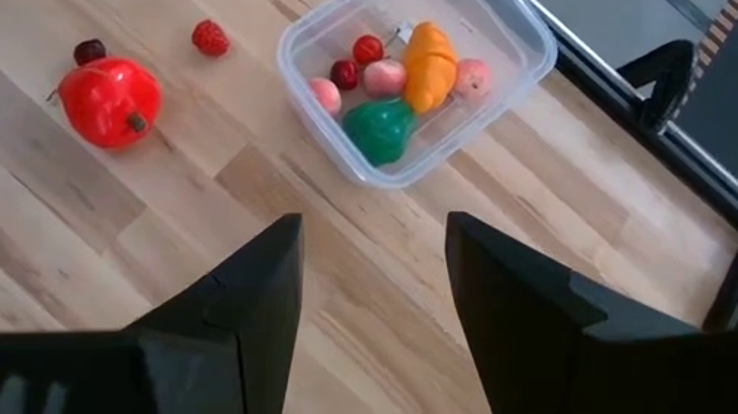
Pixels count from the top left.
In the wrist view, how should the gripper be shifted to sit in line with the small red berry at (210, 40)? 4.1 inches to the left / 0.3 inches up
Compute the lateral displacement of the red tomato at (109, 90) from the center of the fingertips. 5.9 inches to the left
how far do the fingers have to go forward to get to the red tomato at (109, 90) About 7.5 inches
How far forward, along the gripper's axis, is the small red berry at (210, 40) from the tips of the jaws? About 10.2 inches
